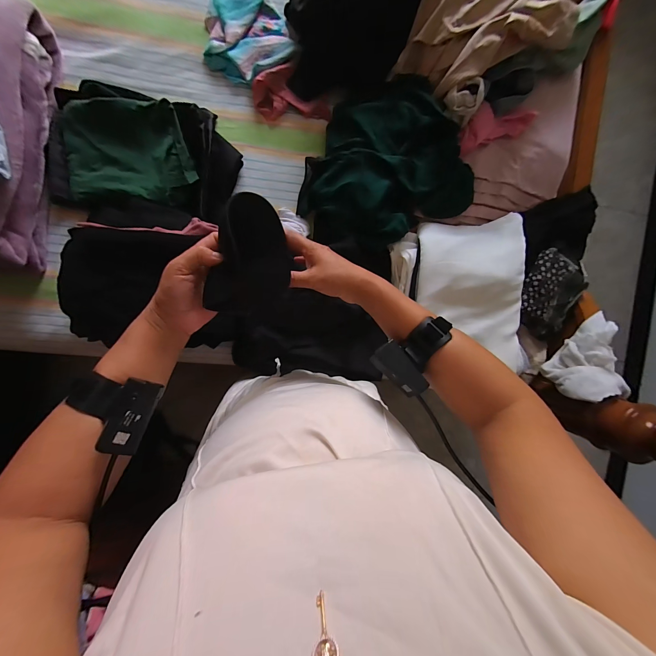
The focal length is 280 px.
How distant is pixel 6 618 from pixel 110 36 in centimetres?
98.4

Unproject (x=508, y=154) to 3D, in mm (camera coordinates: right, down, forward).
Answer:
(417, -401, 654)

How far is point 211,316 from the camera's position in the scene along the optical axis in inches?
14.47

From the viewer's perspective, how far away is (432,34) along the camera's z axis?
553 millimetres

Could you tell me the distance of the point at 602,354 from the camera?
63.8 cm

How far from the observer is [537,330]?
741mm

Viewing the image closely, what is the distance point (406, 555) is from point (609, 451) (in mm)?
697

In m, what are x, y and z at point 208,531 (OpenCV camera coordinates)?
(-0.085, 0.145, 0.201)

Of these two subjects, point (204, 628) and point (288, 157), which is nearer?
point (204, 628)

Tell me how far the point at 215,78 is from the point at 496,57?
0.599 meters

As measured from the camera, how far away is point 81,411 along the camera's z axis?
0.904ft

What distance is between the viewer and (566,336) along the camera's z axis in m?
0.712

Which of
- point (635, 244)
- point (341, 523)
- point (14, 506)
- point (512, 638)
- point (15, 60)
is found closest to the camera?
point (512, 638)

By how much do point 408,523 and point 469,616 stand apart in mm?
54

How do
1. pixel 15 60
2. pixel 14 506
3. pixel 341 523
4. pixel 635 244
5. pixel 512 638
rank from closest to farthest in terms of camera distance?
pixel 512 638 < pixel 341 523 < pixel 14 506 < pixel 15 60 < pixel 635 244

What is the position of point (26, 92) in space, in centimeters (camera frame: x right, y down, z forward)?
(-57.1, -44.7, 53.6)

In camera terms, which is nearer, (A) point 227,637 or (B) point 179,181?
(A) point 227,637

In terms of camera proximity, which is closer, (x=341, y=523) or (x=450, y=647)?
(x=450, y=647)

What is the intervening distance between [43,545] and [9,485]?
0.070 metres

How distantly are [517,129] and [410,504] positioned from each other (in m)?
0.795

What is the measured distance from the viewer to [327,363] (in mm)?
631

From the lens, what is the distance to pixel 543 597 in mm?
158

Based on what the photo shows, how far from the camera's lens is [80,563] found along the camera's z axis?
23.8 centimetres
